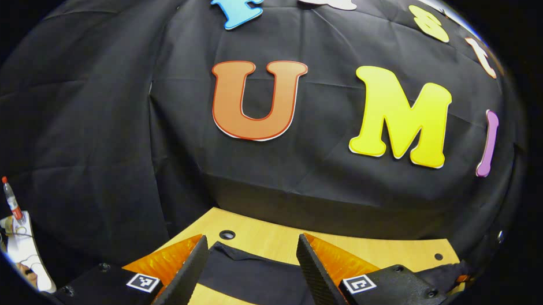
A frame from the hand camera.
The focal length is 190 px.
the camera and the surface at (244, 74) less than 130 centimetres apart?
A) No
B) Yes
B
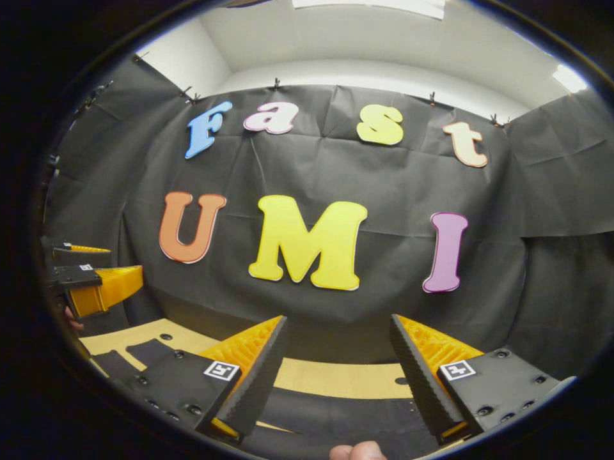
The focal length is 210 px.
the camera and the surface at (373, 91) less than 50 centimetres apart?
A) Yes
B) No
B
